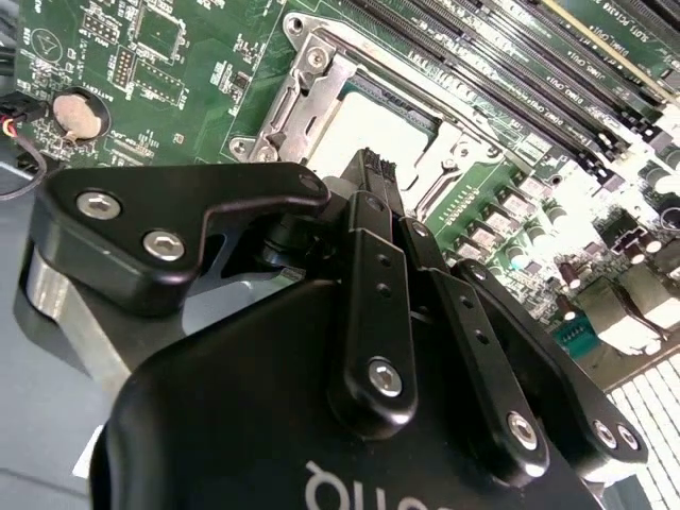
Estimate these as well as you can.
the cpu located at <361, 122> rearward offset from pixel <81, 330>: 9.7 centimeters
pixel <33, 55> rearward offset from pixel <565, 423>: 8.1 centimeters
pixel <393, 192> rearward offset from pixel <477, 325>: 5.2 centimeters
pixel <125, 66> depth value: 17.2 centimeters
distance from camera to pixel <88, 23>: 16.3 centimeters
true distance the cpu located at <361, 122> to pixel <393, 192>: 4.0 centimeters
